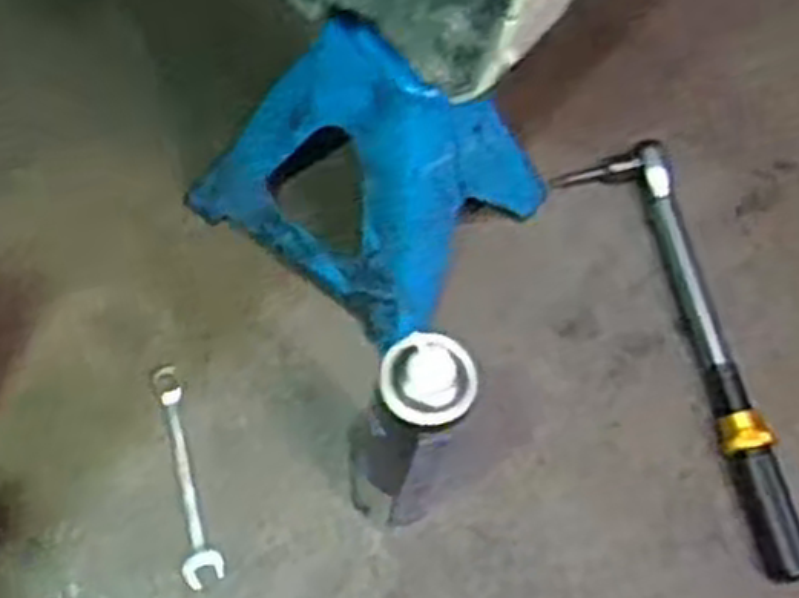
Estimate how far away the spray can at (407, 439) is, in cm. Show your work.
Opposite edges: (451, 337), (365, 515)
True size across the line of sight ≈ 14.4 cm
Size in pixels = sqrt((451 - 365)^2 + (515 - 337)^2) = 198 px
Focal length ≈ 1160 px
Depth = focal length * true size / size in pixels = 1160 * 14.4 / 198 = 84.4 cm
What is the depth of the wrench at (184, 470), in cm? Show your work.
Opposite edges: (170, 365), (203, 588)
True size across the line of sight ≈ 18.9 cm
Size in pixels = sqrt((203 - 170)^2 + (588 - 365)^2) = 225 px
Depth = focal length * true size / size in pixels = 1160 * 18.9 / 225 = 97.4 cm
